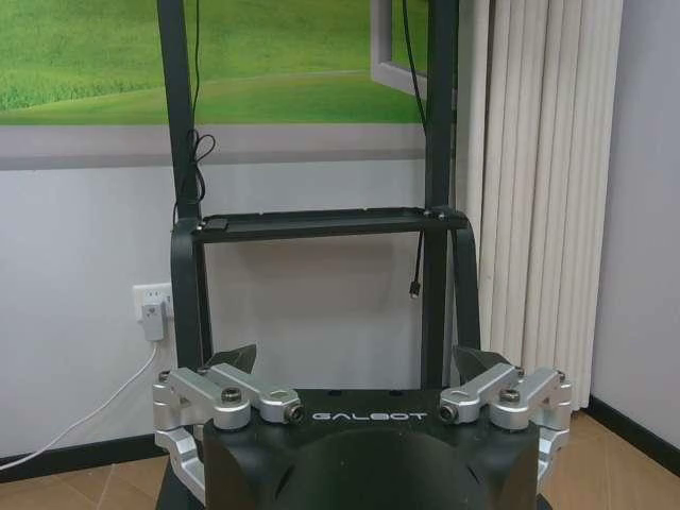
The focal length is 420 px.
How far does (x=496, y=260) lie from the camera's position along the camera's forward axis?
96.5 cm

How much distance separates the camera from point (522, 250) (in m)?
0.975

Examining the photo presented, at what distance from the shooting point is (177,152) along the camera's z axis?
0.772 metres

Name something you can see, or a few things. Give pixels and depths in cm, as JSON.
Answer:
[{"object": "black stand", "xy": [319, 225], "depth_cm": 70.1}, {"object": "wall socket", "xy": [152, 291], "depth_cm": 93.1}]

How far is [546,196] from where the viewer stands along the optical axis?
0.961 metres

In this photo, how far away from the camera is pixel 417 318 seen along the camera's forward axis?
3.665ft

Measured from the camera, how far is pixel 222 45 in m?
0.865

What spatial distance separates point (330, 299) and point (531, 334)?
50.7 cm

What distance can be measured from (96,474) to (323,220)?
807 mm

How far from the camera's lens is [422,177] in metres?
1.039

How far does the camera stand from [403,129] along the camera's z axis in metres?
0.998

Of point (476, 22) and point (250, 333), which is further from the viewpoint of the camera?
point (250, 333)

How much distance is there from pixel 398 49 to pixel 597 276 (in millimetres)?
745

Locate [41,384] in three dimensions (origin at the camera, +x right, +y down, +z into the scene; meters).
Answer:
(-0.653, 0.281, 0.922)

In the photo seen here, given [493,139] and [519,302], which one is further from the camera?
[519,302]

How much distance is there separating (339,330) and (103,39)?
2.682ft

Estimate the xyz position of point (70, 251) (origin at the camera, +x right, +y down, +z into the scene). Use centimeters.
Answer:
(-56.1, -1.5, 87.9)
